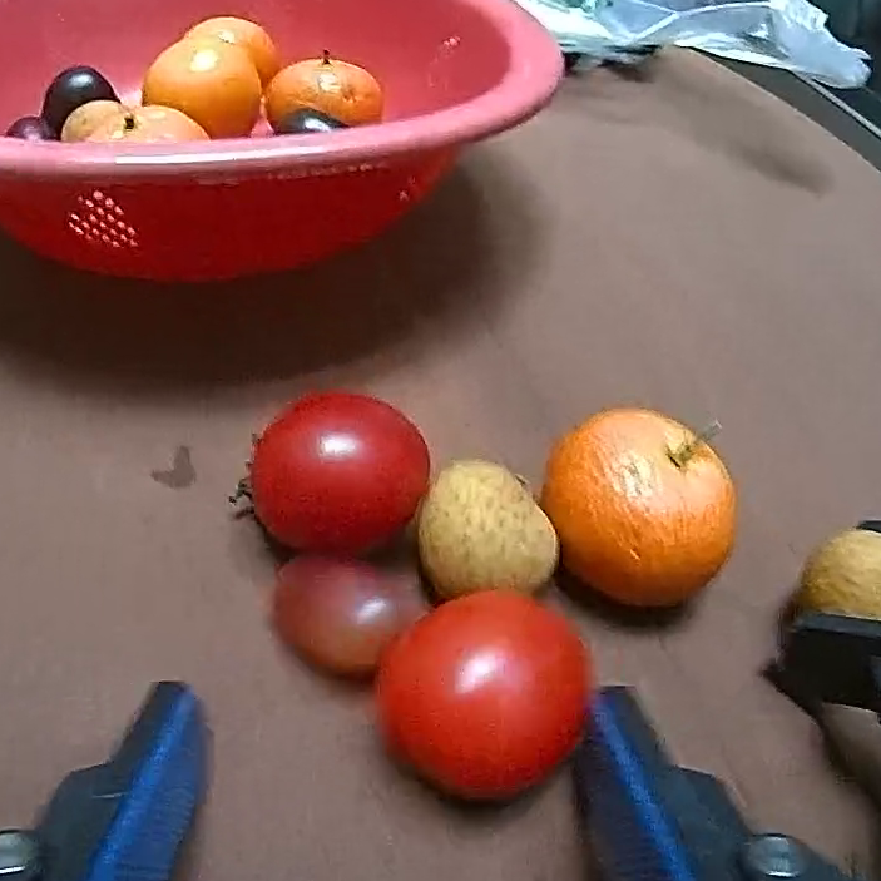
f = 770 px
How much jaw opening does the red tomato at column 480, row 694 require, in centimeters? 3
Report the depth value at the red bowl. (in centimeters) 21
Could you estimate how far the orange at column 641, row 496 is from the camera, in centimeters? 13
